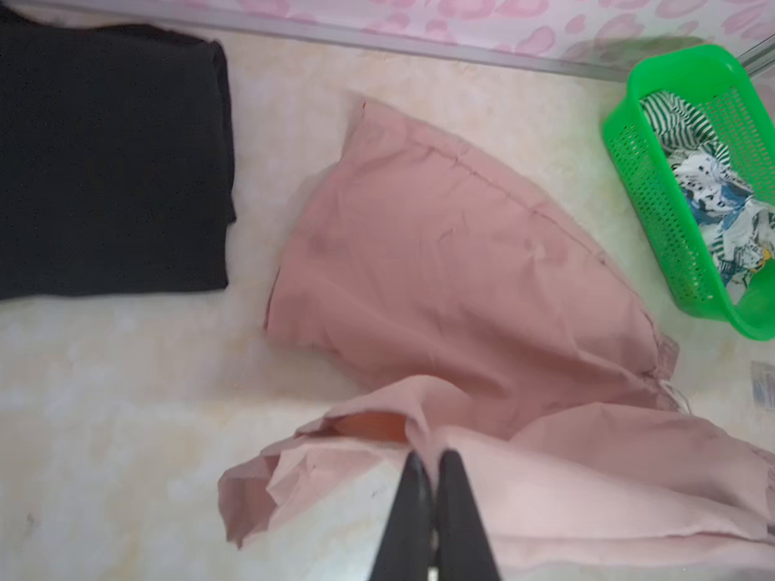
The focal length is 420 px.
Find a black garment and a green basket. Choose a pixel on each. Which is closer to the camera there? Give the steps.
Black garment: pixel (37, 145), depth ≈ 34.4 cm
Green basket: pixel (700, 72), depth ≈ 64.8 cm
Comparison: 34.4 < 64.8
Answer: black garment
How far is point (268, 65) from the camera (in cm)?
47.4
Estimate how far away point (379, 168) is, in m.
0.481
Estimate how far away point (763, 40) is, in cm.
70.1
